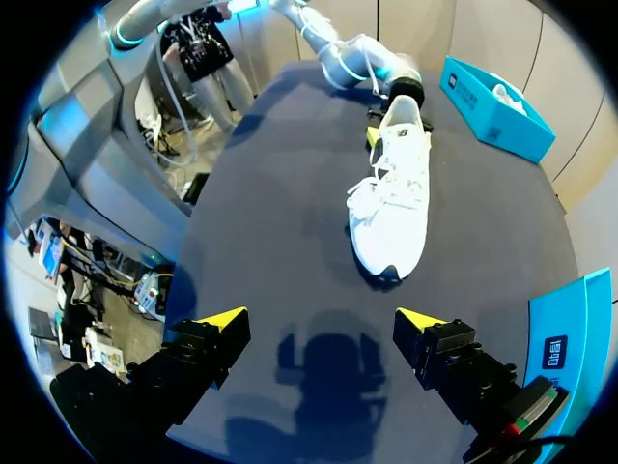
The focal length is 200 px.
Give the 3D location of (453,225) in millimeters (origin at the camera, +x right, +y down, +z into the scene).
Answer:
(215, -20, 285)

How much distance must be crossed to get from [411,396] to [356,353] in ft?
0.346

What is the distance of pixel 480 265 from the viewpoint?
252mm

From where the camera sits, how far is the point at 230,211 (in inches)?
12.92

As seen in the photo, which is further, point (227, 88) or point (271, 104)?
point (227, 88)

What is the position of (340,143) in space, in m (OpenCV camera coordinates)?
(0.035, -0.189, 0.376)

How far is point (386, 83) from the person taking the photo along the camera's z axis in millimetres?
350

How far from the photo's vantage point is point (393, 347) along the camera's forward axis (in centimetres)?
22.2

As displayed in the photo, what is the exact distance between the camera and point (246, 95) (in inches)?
51.20

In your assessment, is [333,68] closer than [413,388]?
No

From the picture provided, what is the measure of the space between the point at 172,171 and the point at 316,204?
2.067 metres

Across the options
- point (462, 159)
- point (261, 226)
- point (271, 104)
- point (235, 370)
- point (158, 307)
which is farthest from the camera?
point (158, 307)

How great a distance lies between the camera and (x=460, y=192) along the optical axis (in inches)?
12.22

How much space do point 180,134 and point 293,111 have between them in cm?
248.7

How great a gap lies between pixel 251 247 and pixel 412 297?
24.3 cm

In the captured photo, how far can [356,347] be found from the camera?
22.7 centimetres

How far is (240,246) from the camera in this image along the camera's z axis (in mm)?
297

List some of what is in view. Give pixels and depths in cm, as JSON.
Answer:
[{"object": "shoe", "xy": [397, 192], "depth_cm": 21.9}]
